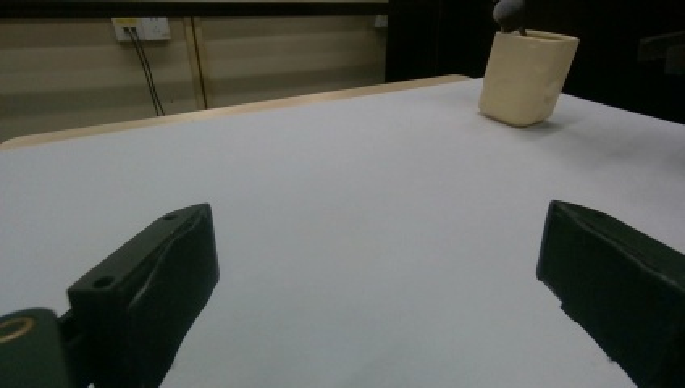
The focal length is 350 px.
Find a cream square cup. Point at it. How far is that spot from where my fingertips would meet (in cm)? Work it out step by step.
Where the fingertips would meet: pixel (372, 217), depth: about 11.4 cm
Cream square cup: pixel (532, 59), depth: about 41.5 cm
Ahead = object depth - fingertip depth = 41.5 - 11.4 = 30.1 cm
Right of the fingertips: about 21.6 cm
Down from the fingertips: about -16.9 cm
Distance = sqrt(ahead^2 + right^2 + down^2) = sqrt(30.1^2 + 21.6^2 + (-16.9)^2) = 40.7 cm
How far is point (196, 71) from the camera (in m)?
1.38
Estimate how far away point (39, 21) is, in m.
1.05
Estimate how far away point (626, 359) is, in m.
0.07
